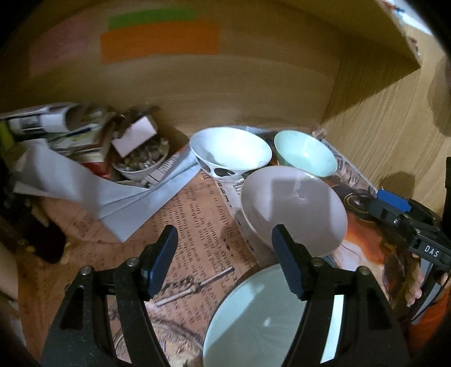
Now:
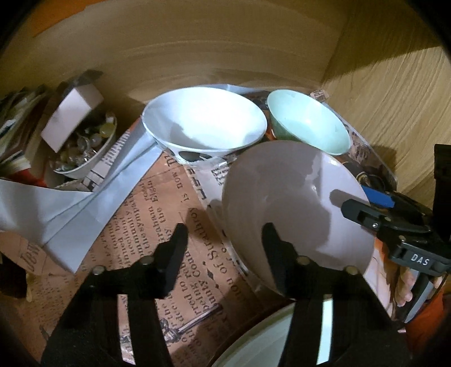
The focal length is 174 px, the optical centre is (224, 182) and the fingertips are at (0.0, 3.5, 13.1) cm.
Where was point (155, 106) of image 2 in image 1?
[198, 136]
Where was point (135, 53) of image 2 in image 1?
[184, 98]
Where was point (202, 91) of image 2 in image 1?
[229, 130]
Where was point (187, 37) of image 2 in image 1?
[220, 90]
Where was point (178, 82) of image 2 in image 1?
[212, 122]
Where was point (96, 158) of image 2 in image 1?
[154, 167]
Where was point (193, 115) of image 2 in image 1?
[221, 146]
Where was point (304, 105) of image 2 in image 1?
[303, 142]
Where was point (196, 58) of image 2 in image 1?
[226, 106]
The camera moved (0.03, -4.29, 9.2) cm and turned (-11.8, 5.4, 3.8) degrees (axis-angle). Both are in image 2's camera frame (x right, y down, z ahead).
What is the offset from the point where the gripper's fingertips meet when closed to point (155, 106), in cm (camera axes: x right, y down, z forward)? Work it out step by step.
Same point in image 1: (198, 136)
Lens distortion: too large to triangulate
Estimated depth: about 19.0 cm
Right of the camera: about -8.6 cm
Down from the camera: about -9.4 cm
Offset = (right, down, depth) - fingertips = (-8.6, -9.4, 19.0) - (0.0, 3.5, 13.1) = (-8.6, -12.9, 5.9) cm
Is that point where the fingertips would close? no
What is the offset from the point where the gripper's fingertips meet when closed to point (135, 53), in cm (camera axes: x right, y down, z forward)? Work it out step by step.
Same point in image 1: (184, 98)
Lens distortion: too large to triangulate
Estimated depth: about 15.3 cm
Right of the camera: about -11.4 cm
Down from the camera: about -16.4 cm
Offset = (right, down, depth) - fingertips = (-11.4, -16.4, 15.3) - (0.0, 3.5, 13.1) = (-11.4, -19.9, 2.2) cm
Is that point where the fingertips would close? no
